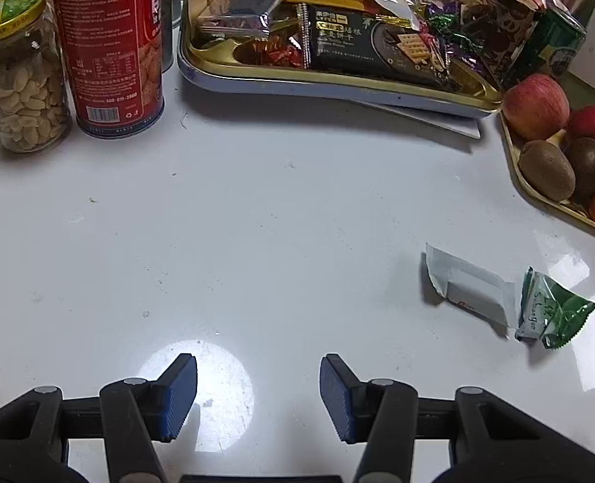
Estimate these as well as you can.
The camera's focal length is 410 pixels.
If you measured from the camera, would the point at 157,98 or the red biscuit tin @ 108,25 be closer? The nearer one is the red biscuit tin @ 108,25.
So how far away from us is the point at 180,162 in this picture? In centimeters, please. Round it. Estimated at 29 cm.
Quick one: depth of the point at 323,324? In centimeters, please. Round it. Maybe 24 cm.
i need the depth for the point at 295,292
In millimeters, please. It's about 251 mm away.
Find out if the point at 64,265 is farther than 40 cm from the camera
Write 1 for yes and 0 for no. 0
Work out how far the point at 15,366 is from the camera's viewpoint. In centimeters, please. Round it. Approximately 19 cm.
